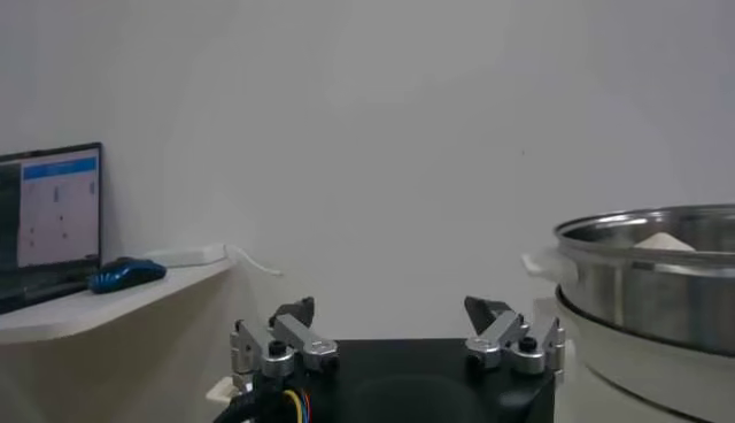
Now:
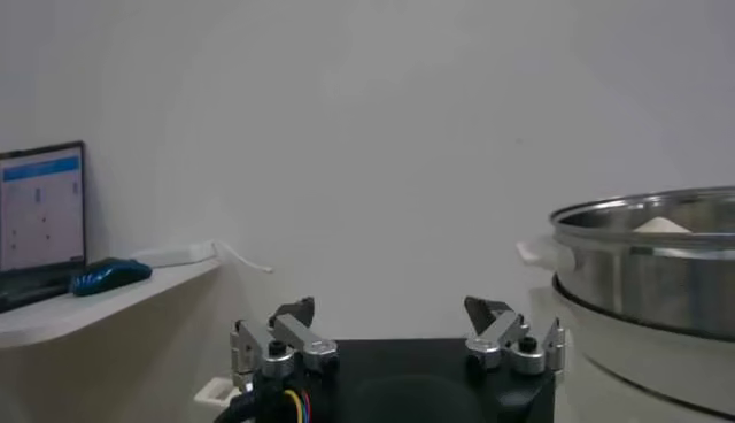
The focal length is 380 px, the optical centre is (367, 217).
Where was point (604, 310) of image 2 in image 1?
[605, 322]
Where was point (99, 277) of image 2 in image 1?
[116, 276]
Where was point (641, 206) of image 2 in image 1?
[644, 221]
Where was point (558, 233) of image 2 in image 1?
[562, 246]
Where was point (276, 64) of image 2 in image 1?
[290, 73]
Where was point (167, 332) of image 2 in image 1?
[176, 331]
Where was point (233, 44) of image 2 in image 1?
[250, 52]
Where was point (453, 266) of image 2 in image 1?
[458, 274]
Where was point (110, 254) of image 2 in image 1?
[125, 253]
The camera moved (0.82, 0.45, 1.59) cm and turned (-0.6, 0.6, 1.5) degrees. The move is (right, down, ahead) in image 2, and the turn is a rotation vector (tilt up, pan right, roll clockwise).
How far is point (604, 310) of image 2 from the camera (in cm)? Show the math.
Match in image 1: (605, 322)
Lens distortion: small
Without the rotation = (605, 322) rotated by (0.6, -0.6, -1.5) degrees = (601, 311)
Parallax in x = 601 - 604 = -3 px, too small to triangulate
Depth by eye ≈ 31.0 cm
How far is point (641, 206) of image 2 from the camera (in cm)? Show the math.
Match in image 1: (644, 221)
Lens distortion: small
Without the rotation = (644, 221) rotated by (0.6, -0.6, -1.5) degrees = (638, 210)
Parallax in y = 210 - 206 = 4 px, too small to triangulate
Depth by eye ≈ 45.4 cm
